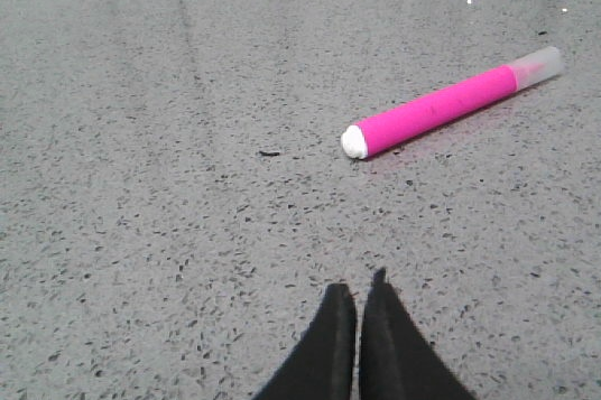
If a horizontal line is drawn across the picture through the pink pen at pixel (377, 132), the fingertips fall below it.
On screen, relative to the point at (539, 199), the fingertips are lower.
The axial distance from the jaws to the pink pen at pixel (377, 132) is 12.7 centimeters.
